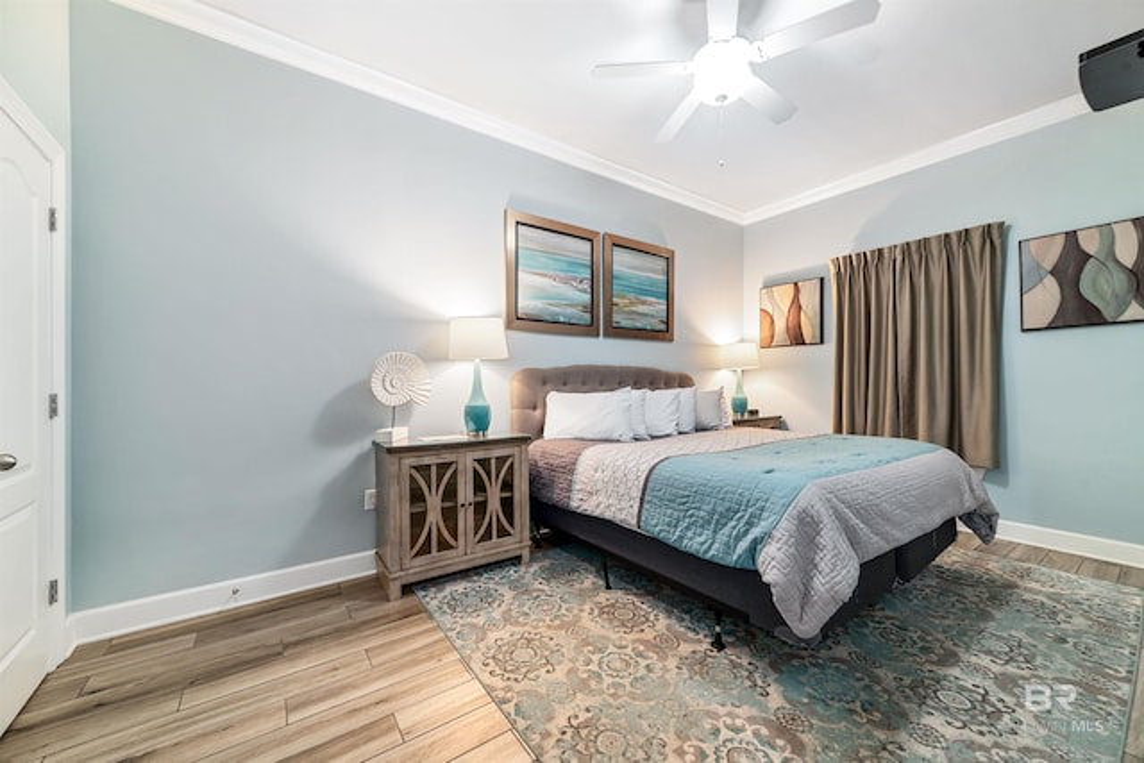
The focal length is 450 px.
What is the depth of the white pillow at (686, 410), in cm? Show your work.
Edge pixels: (687, 387), (686, 433)
Real span ≈ 35.3 cm
Span in pixels = √((687 - 686)² + (433 - 387)²) = 46 px
Depth = focal length · real span / span in pixels = 450 · 35.3 / 46 = 345.3 cm
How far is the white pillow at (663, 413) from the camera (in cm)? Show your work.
Edge pixels: (661, 389), (661, 437)
Real span ≈ 34.5 cm
Span in pixels = 437 - 389 = 48 px
Depth = focal length · real span / span in pixels = 450 · 34.5 / 48 = 323.4 cm
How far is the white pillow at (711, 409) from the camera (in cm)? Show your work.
Edge pixels: (713, 389), (713, 430)
Real span ≈ 32.9 cm
Span in pixels = 430 - 389 = 41 px
Depth = focal length · real span / span in pixels = 450 · 32.9 / 41 = 361.1 cm
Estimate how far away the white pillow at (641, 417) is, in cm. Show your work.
Edge pixels: (637, 389), (641, 439)
Real span ≈ 35.3 cm
Span in pixels = √((641 - 637)² + (439 - 389)²) = 50 px
Depth = focal length · real span / span in pixels = 450 · 35.3 / 50 = 317.7 cm
